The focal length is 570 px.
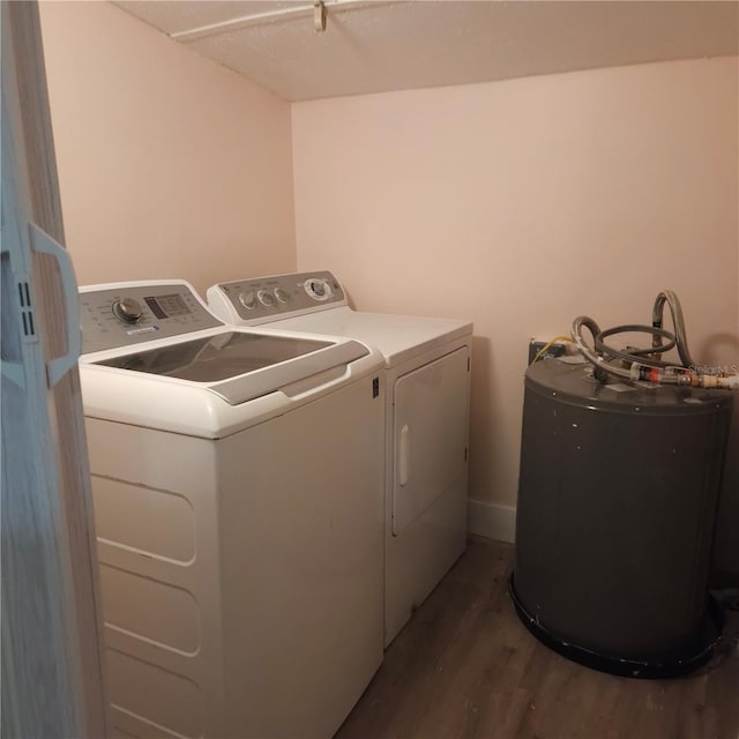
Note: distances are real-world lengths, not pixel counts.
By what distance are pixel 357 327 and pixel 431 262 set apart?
1.81 feet

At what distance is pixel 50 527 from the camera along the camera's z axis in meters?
0.61

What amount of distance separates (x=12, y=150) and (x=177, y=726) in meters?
1.07

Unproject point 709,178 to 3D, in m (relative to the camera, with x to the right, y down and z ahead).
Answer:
(1.11, -0.62, 1.85)

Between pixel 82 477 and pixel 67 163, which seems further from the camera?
pixel 67 163

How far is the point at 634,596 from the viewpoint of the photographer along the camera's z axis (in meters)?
1.60

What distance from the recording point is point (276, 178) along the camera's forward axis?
2.35 m

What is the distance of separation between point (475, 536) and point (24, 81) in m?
2.25

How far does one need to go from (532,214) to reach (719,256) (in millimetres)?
631

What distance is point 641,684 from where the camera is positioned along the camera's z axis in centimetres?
161

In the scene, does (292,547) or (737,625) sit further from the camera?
(737,625)

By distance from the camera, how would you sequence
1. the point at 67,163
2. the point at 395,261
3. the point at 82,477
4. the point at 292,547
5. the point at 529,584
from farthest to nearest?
the point at 395,261
the point at 529,584
the point at 67,163
the point at 292,547
the point at 82,477

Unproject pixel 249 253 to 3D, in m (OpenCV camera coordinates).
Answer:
(-0.47, -0.45, 2.22)

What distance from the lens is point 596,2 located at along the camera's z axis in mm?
1462

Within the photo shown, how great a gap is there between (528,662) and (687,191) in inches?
62.6

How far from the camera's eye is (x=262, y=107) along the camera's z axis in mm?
2217

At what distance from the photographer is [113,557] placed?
1.12 meters

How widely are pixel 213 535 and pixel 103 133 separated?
1.22 metres

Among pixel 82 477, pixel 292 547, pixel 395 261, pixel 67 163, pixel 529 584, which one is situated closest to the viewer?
pixel 82 477

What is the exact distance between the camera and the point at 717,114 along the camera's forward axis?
180cm

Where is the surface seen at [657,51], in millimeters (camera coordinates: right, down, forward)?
(890, -983, 1753)

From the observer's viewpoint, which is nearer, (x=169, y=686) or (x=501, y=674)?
(x=169, y=686)

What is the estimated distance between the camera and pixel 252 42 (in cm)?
176
